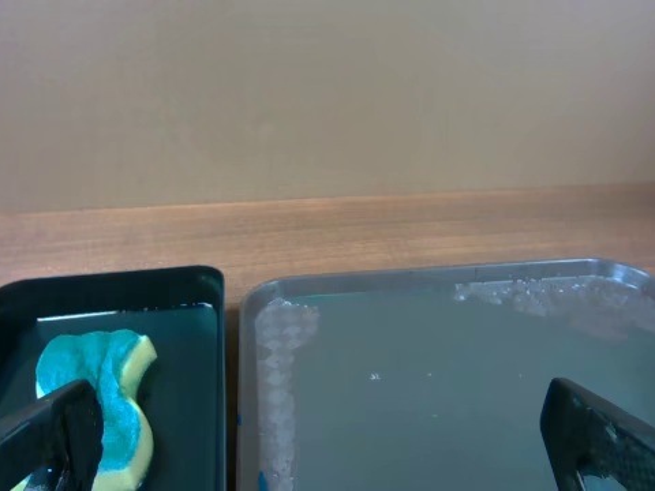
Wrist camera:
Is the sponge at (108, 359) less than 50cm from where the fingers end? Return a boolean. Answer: true
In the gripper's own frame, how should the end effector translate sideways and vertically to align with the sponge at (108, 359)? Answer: left by 14.4cm; down by 12.7cm
